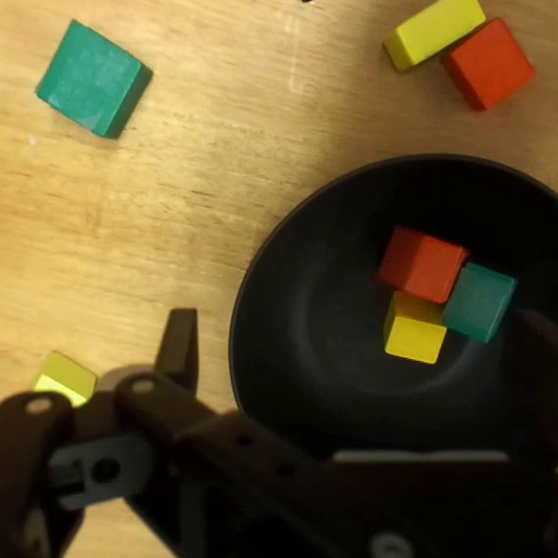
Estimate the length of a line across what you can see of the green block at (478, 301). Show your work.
Actual size ≈ 3.3 cm
Opposite edges: (465, 335), (491, 270)
Size in the image = √((491 − 465)² + (335 − 270)²) = 70 px
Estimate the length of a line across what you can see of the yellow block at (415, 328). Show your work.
Actual size ≈ 3.0 cm
Opposite edges: (386, 320), (444, 337)
Size in the image = √((444 − 386)² + (337 − 320)²) = 60 px
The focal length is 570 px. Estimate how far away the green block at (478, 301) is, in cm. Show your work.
Distance from the camera = focal length × actual size ÷ size in the image = 570 × 3.3 ÷ 70 = 26.9 cm
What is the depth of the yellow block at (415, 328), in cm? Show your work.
Distance from the camera = focal length × actual size ÷ size in the image = 570 × 3.0 ÷ 60 = 28.5 cm
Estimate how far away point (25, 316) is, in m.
0.319
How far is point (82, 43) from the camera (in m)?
0.261
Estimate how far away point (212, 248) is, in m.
0.309
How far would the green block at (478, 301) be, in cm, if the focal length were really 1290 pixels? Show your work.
Distance from the camera = focal length × actual size ÷ size in the image = 1290 × 3.3 ÷ 70 = 60.8 cm
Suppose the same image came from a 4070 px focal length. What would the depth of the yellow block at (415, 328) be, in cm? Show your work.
Distance from the camera = focal length × actual size ÷ size in the image = 4070 × 3.0 ÷ 60 = 203.5 cm
